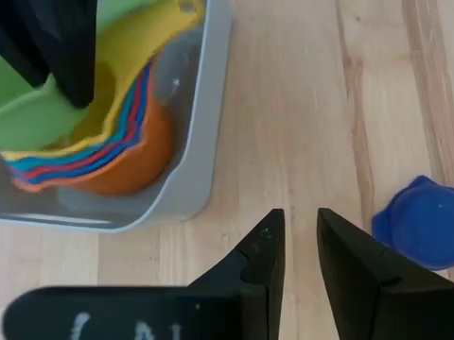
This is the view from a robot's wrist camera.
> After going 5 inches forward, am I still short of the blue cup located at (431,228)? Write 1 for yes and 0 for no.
0
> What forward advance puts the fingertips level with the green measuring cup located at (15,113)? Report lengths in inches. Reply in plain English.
Approximately 1.1 inches.
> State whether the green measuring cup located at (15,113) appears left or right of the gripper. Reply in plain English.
Hmm, left.
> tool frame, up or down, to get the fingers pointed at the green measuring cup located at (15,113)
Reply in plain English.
Move up.
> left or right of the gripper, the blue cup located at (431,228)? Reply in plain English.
Right, that's it.
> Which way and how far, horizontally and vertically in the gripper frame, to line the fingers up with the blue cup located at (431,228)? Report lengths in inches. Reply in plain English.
Shift 3.1 inches right and 1.2 inches down.
